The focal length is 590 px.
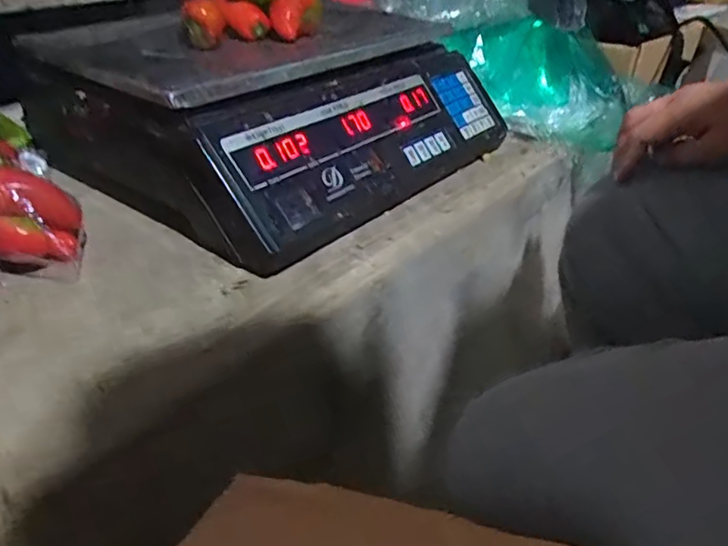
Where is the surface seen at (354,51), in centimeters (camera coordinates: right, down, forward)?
(-0.7, -18.5, 49.3)

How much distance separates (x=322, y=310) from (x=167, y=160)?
0.15 metres

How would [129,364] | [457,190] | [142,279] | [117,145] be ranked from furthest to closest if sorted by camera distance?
[457,190] > [117,145] > [142,279] > [129,364]

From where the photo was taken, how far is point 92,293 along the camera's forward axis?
0.39 meters

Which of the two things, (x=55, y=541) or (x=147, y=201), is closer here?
(x=55, y=541)

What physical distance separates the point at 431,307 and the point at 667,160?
21.4cm

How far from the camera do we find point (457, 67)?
58.4cm

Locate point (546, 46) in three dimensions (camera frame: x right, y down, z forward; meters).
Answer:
(0.198, -0.246, 0.633)

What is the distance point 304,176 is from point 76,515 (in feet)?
0.84

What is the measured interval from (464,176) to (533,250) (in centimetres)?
15.7

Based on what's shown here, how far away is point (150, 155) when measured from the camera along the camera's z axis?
16.78 inches

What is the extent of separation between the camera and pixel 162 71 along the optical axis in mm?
427

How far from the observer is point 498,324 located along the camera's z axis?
2.168 feet

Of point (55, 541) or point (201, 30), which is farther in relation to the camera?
point (201, 30)

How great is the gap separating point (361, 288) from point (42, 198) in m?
0.22

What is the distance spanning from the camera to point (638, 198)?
1.433 feet

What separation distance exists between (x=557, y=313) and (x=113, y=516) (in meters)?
0.64

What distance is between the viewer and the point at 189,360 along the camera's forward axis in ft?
1.10

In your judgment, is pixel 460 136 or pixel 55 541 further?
pixel 460 136

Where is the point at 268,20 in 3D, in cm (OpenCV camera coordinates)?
(-7.9, -21.1, 49.3)

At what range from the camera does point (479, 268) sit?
54.3cm

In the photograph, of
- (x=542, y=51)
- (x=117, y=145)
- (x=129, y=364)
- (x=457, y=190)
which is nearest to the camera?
(x=129, y=364)

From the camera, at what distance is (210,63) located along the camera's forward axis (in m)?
0.48
